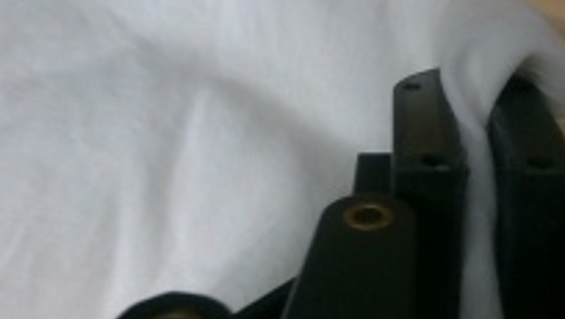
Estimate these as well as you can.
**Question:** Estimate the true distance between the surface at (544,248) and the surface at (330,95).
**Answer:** roughly 4.7cm

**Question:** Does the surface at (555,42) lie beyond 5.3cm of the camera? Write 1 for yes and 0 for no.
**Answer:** 1

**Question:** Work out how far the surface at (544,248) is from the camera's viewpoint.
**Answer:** roughly 7.2cm

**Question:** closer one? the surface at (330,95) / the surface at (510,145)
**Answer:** the surface at (510,145)

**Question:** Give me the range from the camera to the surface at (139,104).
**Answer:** roughly 11.8cm

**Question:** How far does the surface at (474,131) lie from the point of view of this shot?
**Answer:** roughly 8.7cm

